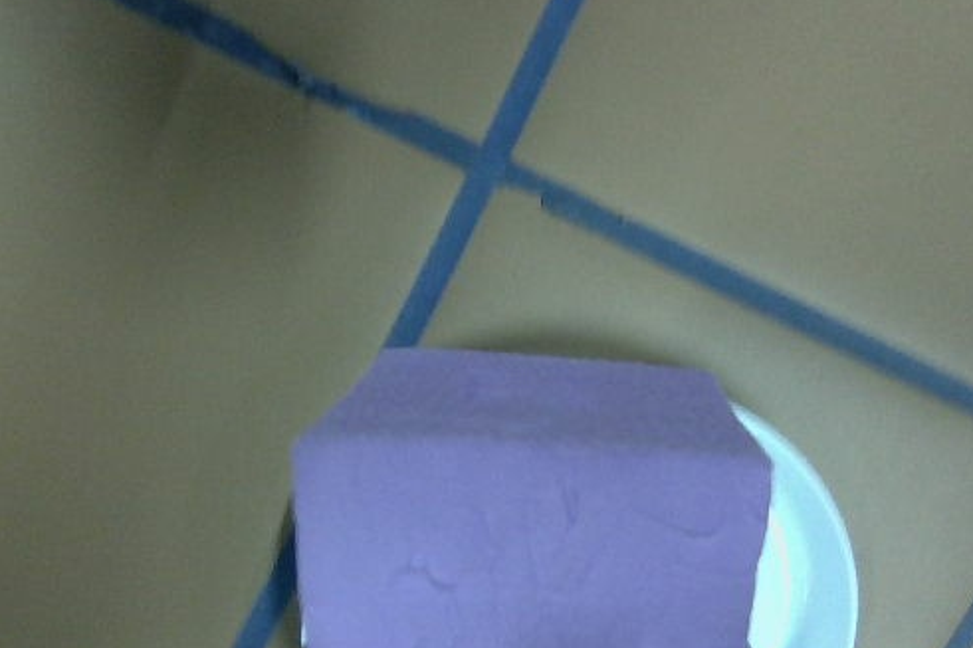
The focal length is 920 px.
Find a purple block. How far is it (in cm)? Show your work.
Location: (532, 530)
Endpoints: (300, 572), (754, 572)
Apparent size = 754 − 300 = 454 px
True size ≈ 5.8 cm
Distance = focal length × true size ÷ apparent size = 920 × 5.8 ÷ 454 = 11.8 cm
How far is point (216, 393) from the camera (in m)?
0.277
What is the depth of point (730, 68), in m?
0.271
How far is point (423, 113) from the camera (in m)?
0.266
